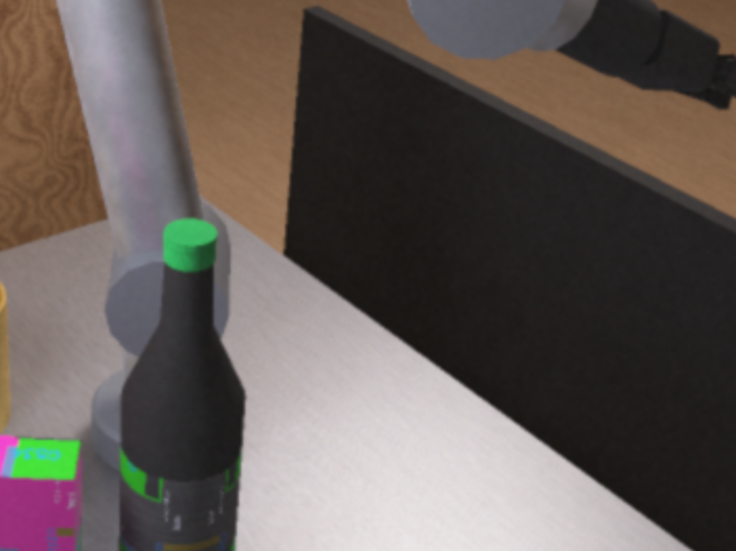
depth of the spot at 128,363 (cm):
101.9
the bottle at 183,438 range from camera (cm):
79.7
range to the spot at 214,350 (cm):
79.9
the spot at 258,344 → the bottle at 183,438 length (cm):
40.6
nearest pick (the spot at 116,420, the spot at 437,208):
spot at 116,420
